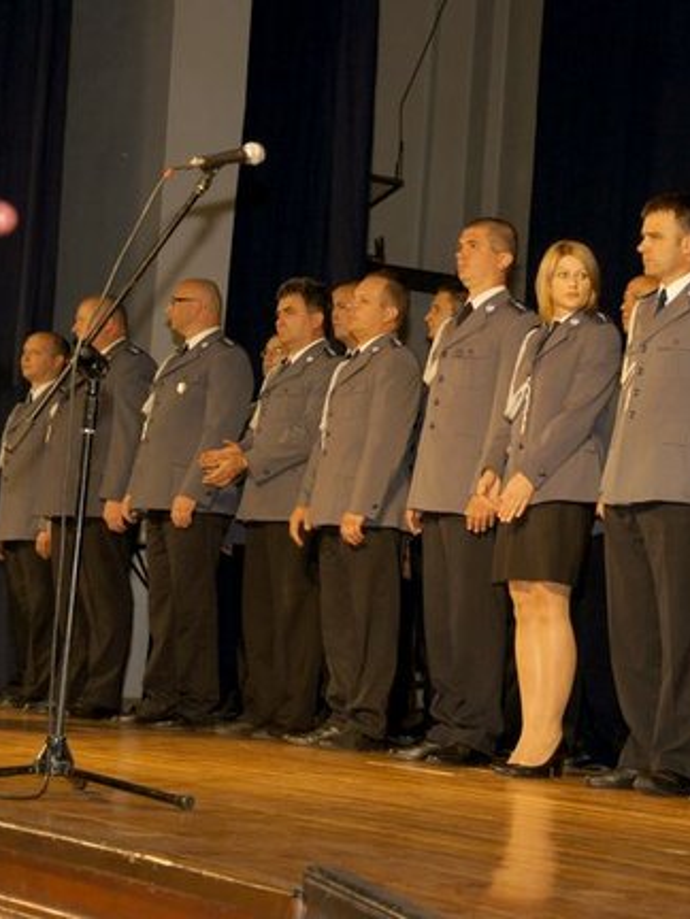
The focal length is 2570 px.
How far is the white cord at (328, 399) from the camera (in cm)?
965.0
